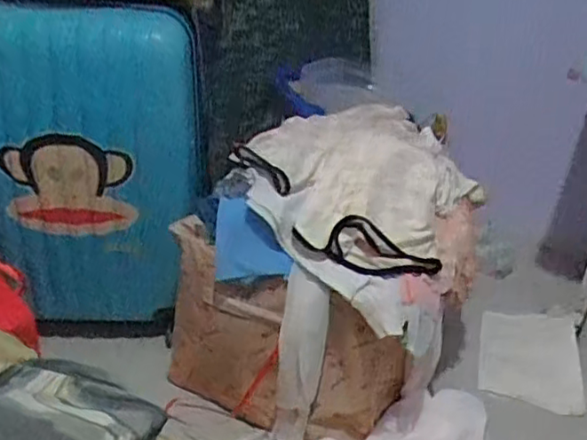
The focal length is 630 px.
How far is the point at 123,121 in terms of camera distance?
41.19 inches

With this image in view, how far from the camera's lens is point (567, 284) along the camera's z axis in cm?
168.8

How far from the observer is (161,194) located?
42.81 inches

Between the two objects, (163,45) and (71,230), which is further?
(71,230)

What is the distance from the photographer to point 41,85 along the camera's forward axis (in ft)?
3.39

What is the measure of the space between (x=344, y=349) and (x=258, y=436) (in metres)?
0.24

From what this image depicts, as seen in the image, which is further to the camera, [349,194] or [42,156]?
[42,156]

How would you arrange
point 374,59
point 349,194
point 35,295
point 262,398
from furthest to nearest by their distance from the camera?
point 374,59 > point 35,295 > point 262,398 > point 349,194

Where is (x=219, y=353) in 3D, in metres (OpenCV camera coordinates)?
(-0.126, 0.229, 1.093)

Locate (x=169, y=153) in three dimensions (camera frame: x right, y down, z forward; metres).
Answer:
(-0.205, -0.110, 1.061)

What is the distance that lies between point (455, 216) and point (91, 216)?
2.078ft

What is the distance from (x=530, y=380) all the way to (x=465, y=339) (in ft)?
0.58

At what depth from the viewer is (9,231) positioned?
3.821 ft

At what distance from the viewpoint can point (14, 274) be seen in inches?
43.11

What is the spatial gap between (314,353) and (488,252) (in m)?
0.79

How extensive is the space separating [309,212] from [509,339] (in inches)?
25.84

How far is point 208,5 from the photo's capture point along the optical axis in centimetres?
121.2

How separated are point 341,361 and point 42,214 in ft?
1.91

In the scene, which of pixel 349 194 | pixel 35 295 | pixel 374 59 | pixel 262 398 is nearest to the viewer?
pixel 349 194

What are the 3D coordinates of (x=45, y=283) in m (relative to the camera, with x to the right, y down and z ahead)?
(-0.469, 0.120, 1.228)

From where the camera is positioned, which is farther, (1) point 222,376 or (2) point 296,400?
(1) point 222,376

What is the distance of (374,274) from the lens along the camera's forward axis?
3.057ft

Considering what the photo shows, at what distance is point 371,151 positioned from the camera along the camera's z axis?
101.2cm
